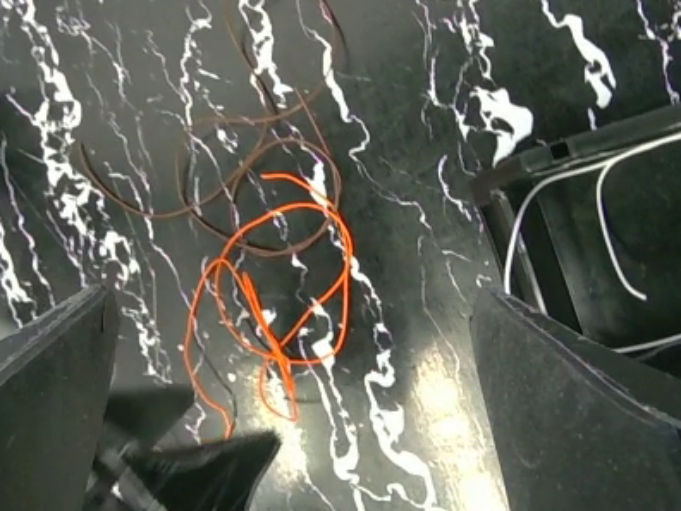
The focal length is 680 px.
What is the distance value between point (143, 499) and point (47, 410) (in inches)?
9.24

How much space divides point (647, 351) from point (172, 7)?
0.380m

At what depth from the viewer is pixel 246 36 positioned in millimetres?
449

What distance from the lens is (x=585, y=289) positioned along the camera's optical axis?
370mm

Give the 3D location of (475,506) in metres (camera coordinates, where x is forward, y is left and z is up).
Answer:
(0.418, -0.080, -0.150)

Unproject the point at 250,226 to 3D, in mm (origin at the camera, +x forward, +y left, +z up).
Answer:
(464, 63, 21)

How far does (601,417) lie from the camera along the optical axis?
0.291 feet

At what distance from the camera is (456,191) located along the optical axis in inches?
15.69

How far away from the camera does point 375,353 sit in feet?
1.426

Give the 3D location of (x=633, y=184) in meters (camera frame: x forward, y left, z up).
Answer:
(0.354, -0.151, 0.037)

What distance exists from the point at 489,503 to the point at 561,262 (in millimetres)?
152

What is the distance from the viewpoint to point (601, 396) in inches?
3.49

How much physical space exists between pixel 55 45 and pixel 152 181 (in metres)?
0.151

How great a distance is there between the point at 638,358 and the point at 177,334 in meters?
0.313

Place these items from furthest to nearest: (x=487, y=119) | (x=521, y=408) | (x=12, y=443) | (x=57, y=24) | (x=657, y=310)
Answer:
1. (x=57, y=24)
2. (x=487, y=119)
3. (x=657, y=310)
4. (x=521, y=408)
5. (x=12, y=443)

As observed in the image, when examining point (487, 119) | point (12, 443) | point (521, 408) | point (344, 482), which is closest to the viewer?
point (12, 443)

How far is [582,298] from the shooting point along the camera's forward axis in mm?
372

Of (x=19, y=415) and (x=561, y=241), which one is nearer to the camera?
(x=19, y=415)

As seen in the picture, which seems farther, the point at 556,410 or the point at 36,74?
the point at 36,74

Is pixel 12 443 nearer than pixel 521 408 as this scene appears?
Yes

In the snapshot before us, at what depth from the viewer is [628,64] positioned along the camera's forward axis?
1.149 feet

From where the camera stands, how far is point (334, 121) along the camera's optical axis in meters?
0.428

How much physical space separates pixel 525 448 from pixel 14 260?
56.2cm
